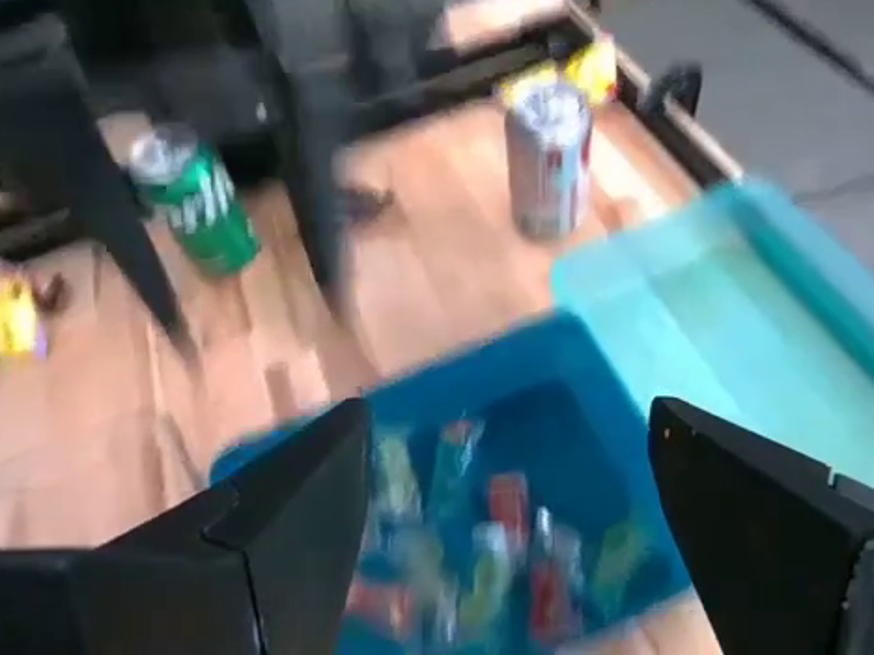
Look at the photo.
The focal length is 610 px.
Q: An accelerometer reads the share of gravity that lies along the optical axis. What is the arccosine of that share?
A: 33 degrees
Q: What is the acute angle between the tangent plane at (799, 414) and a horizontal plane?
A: 1 degree
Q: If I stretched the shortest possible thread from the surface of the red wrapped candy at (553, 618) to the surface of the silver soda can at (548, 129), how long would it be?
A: 25.9 cm
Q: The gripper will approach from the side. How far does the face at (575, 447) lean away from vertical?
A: 87 degrees
